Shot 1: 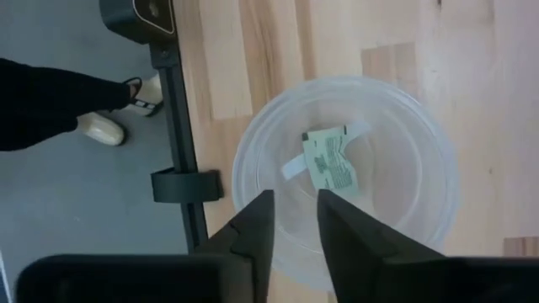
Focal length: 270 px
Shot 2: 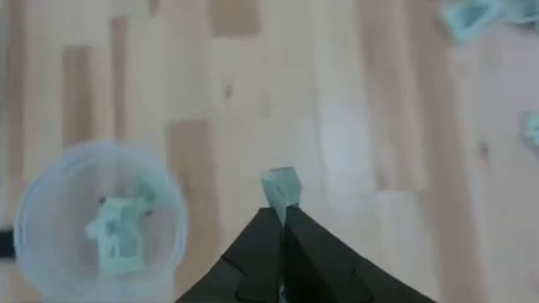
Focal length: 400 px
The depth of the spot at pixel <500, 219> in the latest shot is 0.372 m.
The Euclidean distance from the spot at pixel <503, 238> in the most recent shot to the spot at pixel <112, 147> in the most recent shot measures 0.342 m.
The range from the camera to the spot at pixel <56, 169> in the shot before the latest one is 1.197 m.
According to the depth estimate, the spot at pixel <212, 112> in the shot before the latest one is 0.238 m from the camera.
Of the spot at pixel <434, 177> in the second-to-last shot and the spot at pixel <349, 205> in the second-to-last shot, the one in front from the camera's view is the spot at pixel <349, 205> in the second-to-last shot.
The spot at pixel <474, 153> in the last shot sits 0.378 m from the camera.
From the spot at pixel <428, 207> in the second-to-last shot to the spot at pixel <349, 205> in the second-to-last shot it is 0.051 m.
